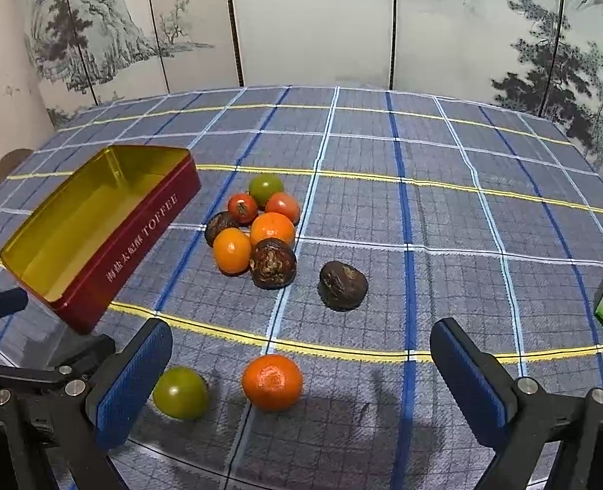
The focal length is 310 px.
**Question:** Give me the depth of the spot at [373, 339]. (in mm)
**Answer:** The camera sees the spot at [373, 339] at a depth of 220 mm.

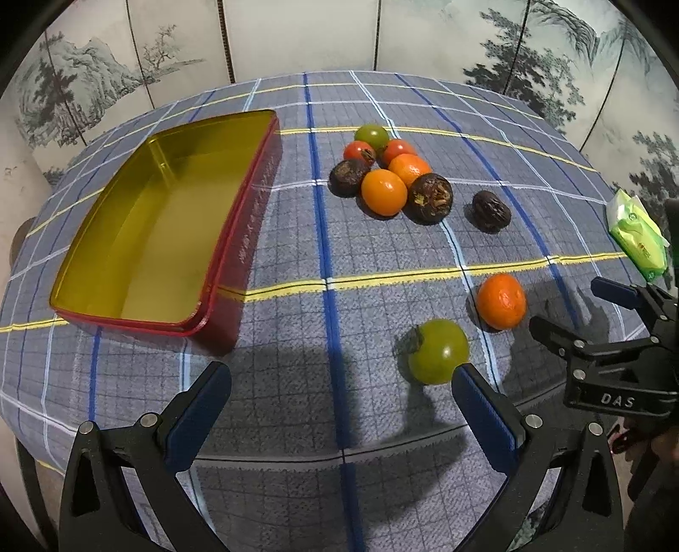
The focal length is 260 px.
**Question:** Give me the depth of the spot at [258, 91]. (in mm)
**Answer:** The camera sees the spot at [258, 91] at a depth of 378 mm.

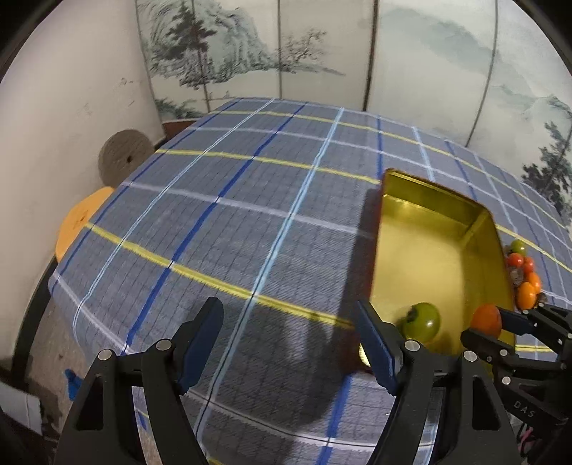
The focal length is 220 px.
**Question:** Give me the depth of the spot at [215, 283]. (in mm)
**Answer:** The camera sees the spot at [215, 283] at a depth of 209 mm.

